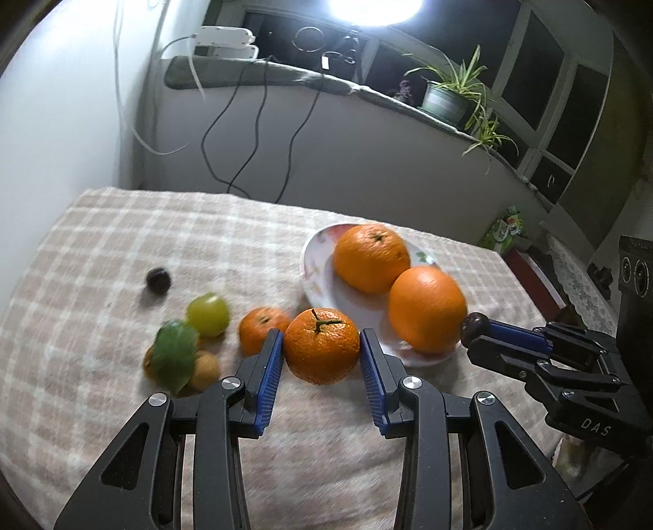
How long would a straight line from the tangerine near (322, 346) to point (471, 239) be in inches? No need to be exact. Answer: 39
How long would a straight line from the desk near (122, 244) to point (444, 387) be in inches? No need to be exact. Answer: 14
How long would a straight line from point (108, 253) to point (189, 239) be in inches? No need to be exact. Answer: 4
How long would a straight line from point (422, 76) to point (374, 113) be in inches? No need to be exact. Answer: 12
How far from the camera would you say point (444, 387) is in inches? No need to be exact. Answer: 8
Could you estimate how far the desk near (122, 244) is from the camera in inches? No need to be exact. Answer: 8
